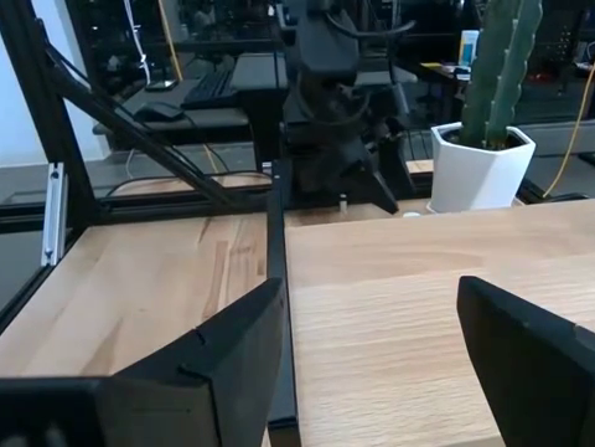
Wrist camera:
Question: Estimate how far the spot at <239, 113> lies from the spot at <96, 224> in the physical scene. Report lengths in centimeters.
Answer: About 52 centimeters apart.

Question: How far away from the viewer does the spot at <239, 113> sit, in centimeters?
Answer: It's roughly 108 centimeters from the lens.

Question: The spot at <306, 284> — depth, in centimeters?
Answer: Looks like 26 centimeters.

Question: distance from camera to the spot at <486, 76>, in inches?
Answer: Roughly 19 inches from the viewpoint.

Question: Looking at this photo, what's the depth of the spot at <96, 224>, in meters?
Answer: Close to 0.69 meters.

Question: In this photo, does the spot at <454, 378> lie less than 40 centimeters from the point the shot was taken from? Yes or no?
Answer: Yes.

